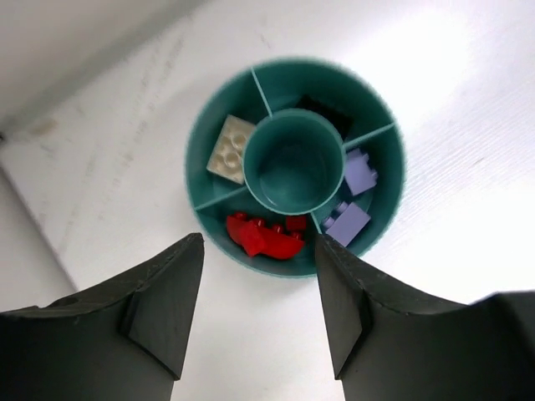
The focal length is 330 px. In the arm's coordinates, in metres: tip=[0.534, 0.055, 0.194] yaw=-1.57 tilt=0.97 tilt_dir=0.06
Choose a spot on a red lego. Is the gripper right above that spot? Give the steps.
Red lego: pixel (281, 246)
Going straight down, the gripper lands at: (275, 236)
Gap right in the image ≈ 0.005 m
Gap up in the image ≈ -0.008 m
Image right, in the arm's axes = (cos(yaw), sin(yaw)) = (cos(-1.57), sin(-1.57)) = (0.001, -1.000)
Image up, in the arm's axes = (-sin(yaw), cos(yaw)) = (1.000, 0.001)
Move = gap right · image right + gap up · image up = 0.005 · (0.001, -1.000) + (-0.008) · (1.000, 0.001) = (-0.008, -0.005) m
Goal = tip + move = (0.534, 0.055) + (-0.008, -0.005) = (0.526, 0.050) m
Length of the move = √((-0.008)² + (-0.005)²) = 0.009 m
Lined up (within 0.02 m)? 0.009 < 0.02, so yes
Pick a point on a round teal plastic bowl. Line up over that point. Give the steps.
Round teal plastic bowl: pixel (221, 200)
Going straight down, the gripper lands at: (275, 236)
Gap right in the image ≈ -0.034 m
Gap up in the image ≈ 0.026 m
Image right, in the arm's axes = (cos(yaw), sin(yaw)) = (cos(-1.57), sin(-1.57)) = (0.001, -1.000)
Image up, in the arm's axes = (-sin(yaw), cos(yaw)) = (1.000, 0.001)
Move = gap right · image right + gap up · image up = -0.034 · (0.001, -1.000) + 0.026 · (1.000, 0.001) = (0.026, 0.034) m
Goal = tip + move = (0.534, 0.055) + (0.026, 0.034) = (0.560, 0.089) m
Length of the move = √(0.026² + 0.034²) = 0.043 m
Lined up already (within 0.02 m)? 0.043 ≥ 0.02, so no
